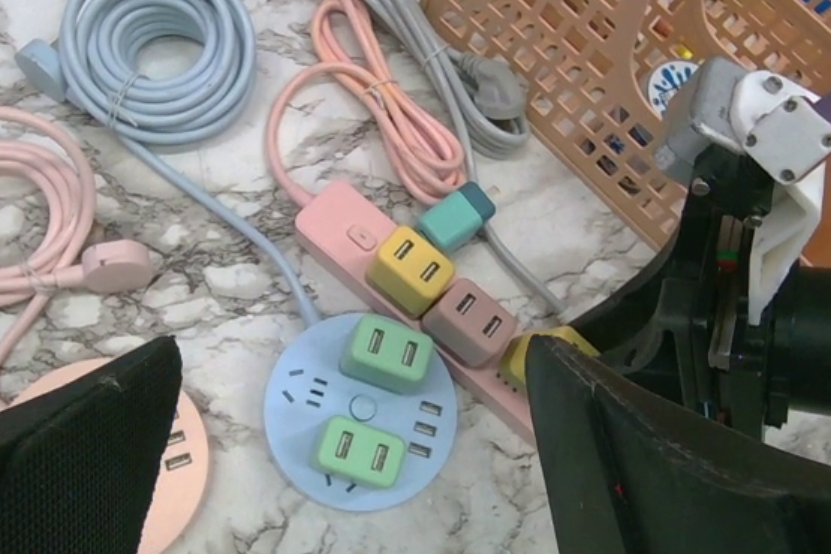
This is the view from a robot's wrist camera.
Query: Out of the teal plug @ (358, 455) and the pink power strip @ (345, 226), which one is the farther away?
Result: the pink power strip
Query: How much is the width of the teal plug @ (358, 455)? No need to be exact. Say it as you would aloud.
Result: one inch
